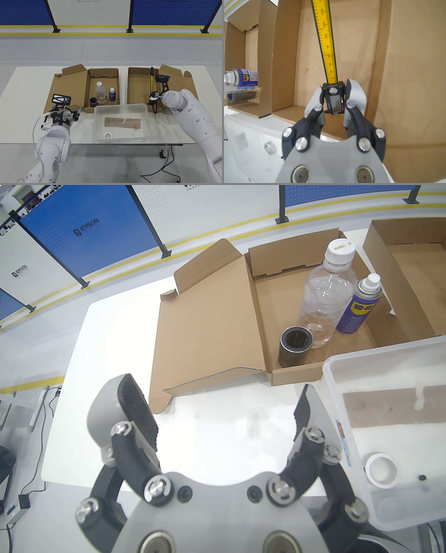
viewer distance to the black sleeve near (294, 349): 10.2 inches
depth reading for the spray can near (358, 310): 10.2 inches
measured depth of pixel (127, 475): 2.7 inches
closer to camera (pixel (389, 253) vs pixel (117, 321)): pixel (389, 253)
